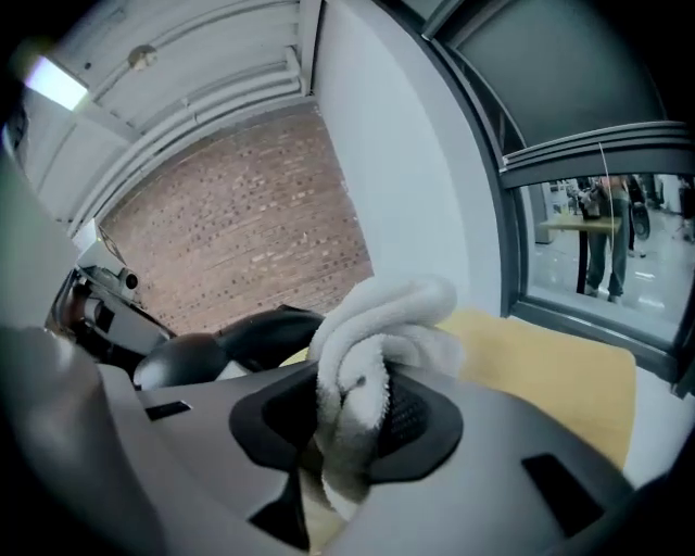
Input: Which is further off, the spot at pixel x=465, y=153 or the spot at pixel x=396, y=240?
Output: the spot at pixel x=396, y=240
Input: Which is the closer of the two, the spot at pixel x=490, y=358 or the spot at pixel x=364, y=257?
Output: the spot at pixel x=490, y=358
Input: What distance is there between the spot at pixel x=396, y=240 and the spot at pixel x=465, y=153?
Output: 59.5cm
Input: Checking: how far is the spot at pixel x=272, y=154 from my camera right now?
Output: 124.6cm
Input: How much distance separates the camera from the spot at pixel x=216, y=249?
Output: 127.8cm
Input: Need depth of the spot at pixel x=348, y=376 from the camera.
Output: 8.4cm
